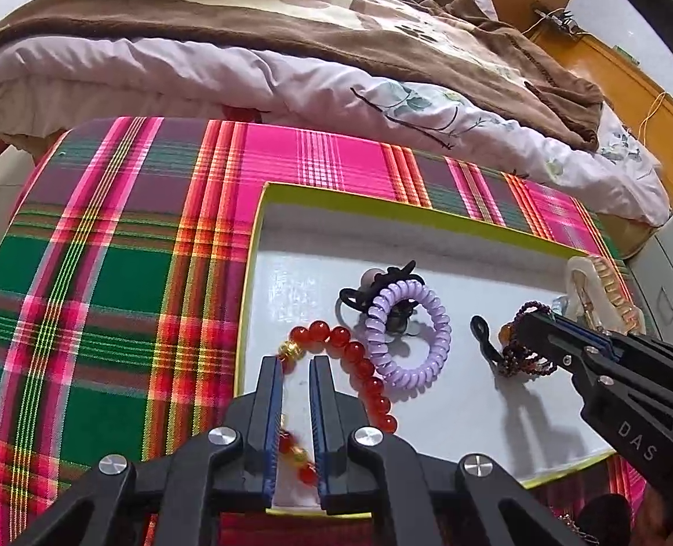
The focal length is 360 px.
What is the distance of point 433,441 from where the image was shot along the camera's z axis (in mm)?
154

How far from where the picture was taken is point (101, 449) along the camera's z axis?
0.11 m

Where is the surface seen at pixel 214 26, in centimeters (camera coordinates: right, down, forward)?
(-19.3, -41.8, 47.0)

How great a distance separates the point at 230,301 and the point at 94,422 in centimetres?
8.8

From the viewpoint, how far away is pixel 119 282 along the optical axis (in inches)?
6.07

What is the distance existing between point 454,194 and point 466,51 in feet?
3.56

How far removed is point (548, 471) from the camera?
15.7cm

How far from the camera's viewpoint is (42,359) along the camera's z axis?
118 mm

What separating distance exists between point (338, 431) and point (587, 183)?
87.7 cm

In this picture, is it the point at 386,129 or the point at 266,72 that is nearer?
the point at 266,72

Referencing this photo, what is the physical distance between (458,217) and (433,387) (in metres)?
0.10

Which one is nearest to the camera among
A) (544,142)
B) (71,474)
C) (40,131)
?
(71,474)

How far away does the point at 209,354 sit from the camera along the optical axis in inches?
5.89

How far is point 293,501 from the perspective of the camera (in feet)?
0.40

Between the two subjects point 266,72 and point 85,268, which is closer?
point 85,268

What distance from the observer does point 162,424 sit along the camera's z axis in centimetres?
12.5

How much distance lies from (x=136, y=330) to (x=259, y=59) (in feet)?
1.55

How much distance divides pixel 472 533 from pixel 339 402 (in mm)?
51

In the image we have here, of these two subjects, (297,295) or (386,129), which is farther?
(386,129)

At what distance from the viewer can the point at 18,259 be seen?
0.14m

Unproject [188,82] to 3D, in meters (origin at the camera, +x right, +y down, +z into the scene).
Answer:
(-0.207, -0.278, 0.429)

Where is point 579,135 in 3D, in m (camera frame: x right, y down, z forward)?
(0.720, -0.394, 0.802)

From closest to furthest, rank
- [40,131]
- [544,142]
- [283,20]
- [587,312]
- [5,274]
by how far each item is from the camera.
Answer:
[5,274]
[587,312]
[40,131]
[283,20]
[544,142]
